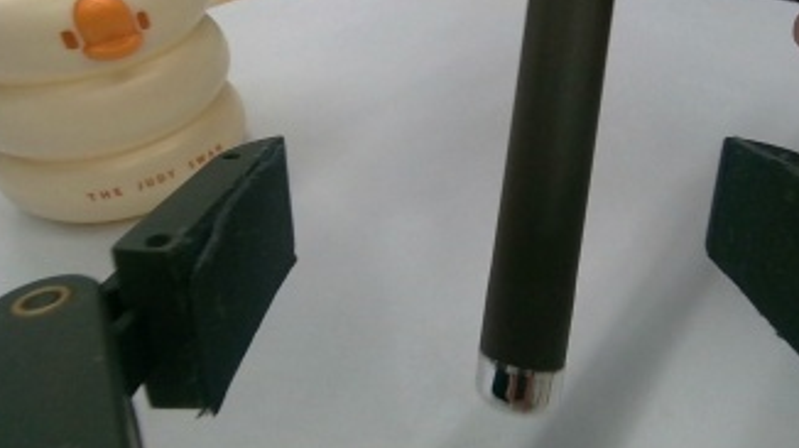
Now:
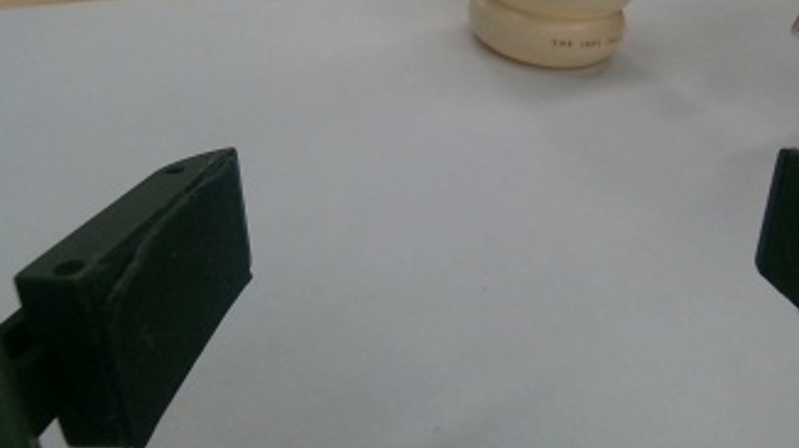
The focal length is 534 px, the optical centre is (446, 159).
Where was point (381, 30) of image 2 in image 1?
out of view
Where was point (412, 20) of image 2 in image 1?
out of view
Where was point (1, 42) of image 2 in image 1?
out of view
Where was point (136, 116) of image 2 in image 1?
out of view
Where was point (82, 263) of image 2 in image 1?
on the gripper
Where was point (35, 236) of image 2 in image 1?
out of view
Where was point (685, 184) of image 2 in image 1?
[254, 428]
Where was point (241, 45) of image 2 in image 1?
out of view
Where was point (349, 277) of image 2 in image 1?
out of view
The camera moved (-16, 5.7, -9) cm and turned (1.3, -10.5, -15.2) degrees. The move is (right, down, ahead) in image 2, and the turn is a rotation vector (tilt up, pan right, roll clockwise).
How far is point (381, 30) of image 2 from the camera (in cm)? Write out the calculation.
In image 1: out of view, so can't triangulate
Estimated depth ≈ 35.6 cm
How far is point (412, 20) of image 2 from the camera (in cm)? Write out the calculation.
In image 1: out of view, so can't triangulate
Estimated depth ≈ 37.4 cm
